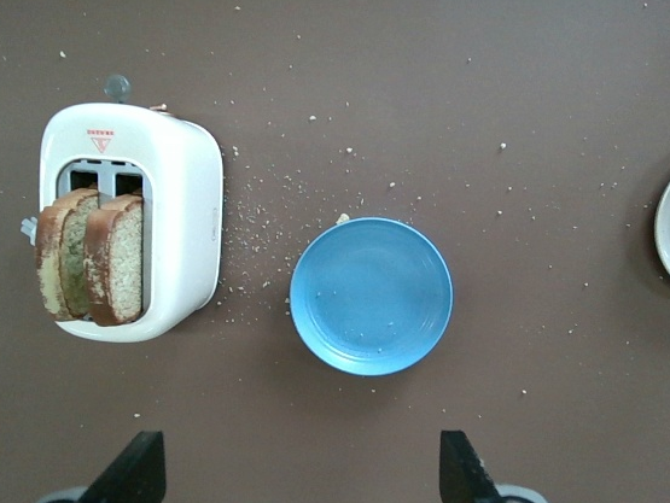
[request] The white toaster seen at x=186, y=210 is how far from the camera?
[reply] Roughly 44.8cm.
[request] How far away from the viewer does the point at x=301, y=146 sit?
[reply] Roughly 56.5cm.
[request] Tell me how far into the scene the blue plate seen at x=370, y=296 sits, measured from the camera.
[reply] Roughly 58.3cm.
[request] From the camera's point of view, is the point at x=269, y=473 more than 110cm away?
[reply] No.
